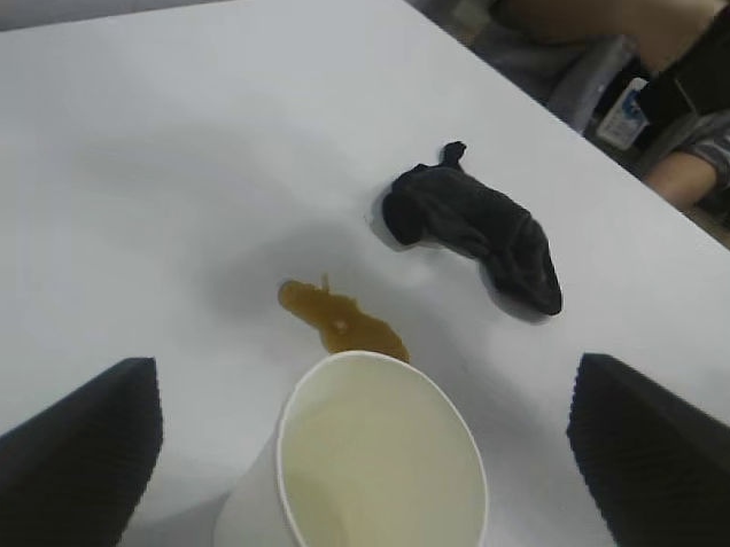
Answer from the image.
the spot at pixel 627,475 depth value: 0.103 metres.
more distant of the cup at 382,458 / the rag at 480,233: The rag.
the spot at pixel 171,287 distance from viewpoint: 0.279 metres.
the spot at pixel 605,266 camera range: 0.501 metres.
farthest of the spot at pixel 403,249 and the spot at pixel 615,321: The spot at pixel 615,321.
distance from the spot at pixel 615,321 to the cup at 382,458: 0.287 metres.
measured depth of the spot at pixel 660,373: 0.436 metres.
